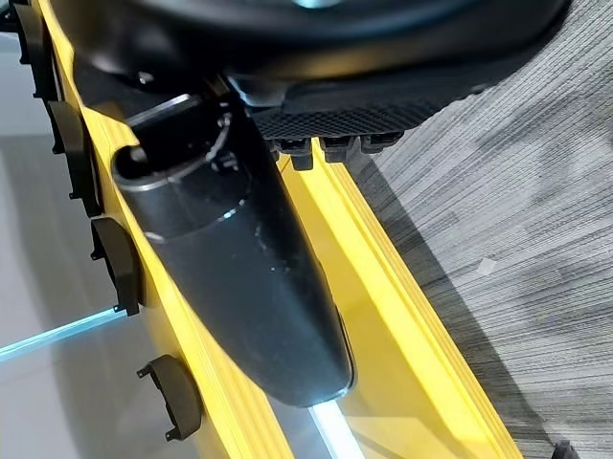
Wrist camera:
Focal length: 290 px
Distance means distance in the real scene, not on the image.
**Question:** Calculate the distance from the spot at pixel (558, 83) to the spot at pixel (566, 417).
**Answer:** 0.683 m.

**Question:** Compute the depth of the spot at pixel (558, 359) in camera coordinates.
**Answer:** 0.604 m.

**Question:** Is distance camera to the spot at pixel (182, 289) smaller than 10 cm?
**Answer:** Yes.

